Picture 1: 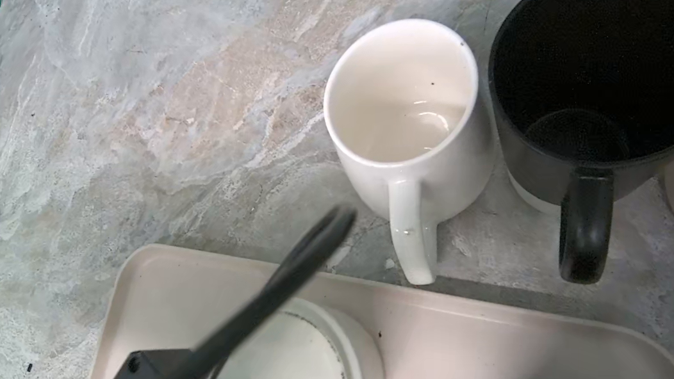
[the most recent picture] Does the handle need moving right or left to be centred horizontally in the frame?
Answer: left
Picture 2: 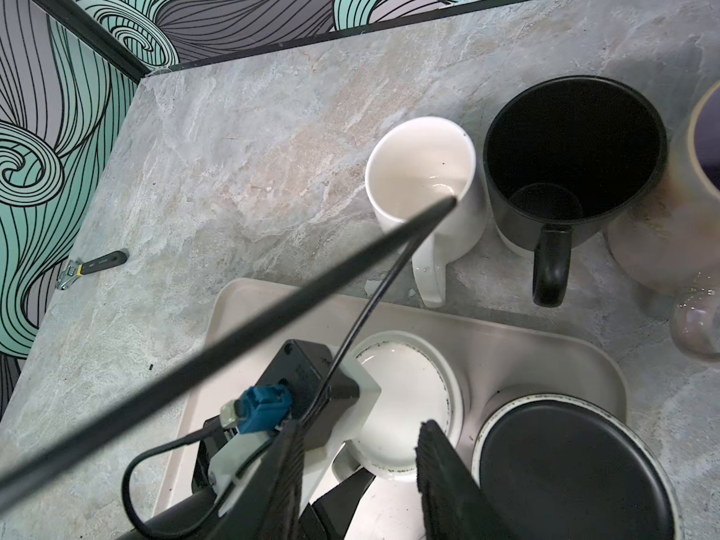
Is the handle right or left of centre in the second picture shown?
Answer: right
